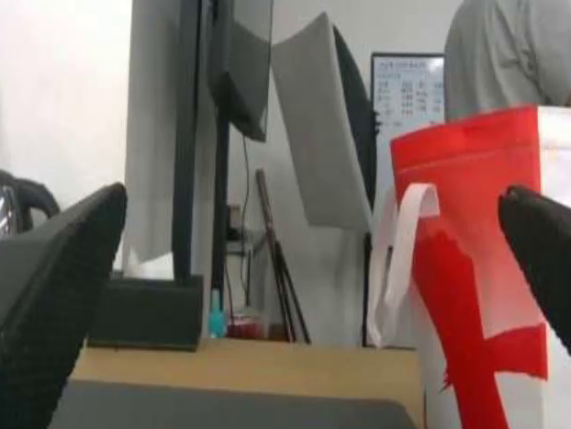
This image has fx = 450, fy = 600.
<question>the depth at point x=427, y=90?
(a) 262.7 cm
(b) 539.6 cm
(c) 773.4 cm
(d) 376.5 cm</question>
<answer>a</answer>
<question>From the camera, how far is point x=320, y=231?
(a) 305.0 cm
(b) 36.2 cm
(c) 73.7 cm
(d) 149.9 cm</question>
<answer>a</answer>
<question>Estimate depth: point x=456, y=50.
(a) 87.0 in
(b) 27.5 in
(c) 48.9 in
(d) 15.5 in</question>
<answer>c</answer>
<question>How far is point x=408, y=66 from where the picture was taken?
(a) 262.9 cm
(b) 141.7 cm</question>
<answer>a</answer>
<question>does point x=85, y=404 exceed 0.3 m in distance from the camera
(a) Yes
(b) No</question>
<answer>a</answer>
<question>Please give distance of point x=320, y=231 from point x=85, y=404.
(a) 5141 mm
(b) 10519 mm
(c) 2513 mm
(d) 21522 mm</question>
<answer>c</answer>
